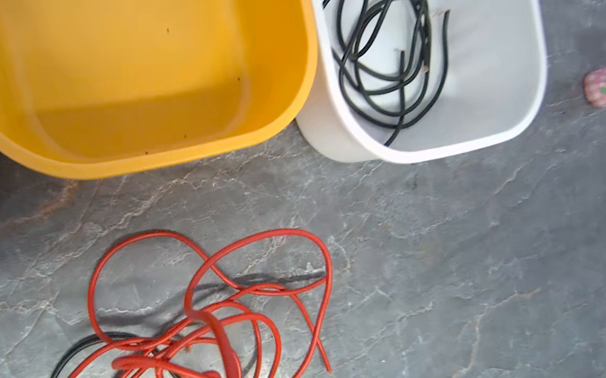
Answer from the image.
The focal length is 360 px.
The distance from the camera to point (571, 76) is four hundred five millimetres.
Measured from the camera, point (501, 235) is three hundred forty-four millimetres away.
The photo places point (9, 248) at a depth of one hundred sixty-eight millimetres.
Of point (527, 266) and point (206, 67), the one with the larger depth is point (527, 266).
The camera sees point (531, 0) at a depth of two hundred seventy-four millimetres.
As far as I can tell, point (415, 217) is three hundred three millimetres from the camera.
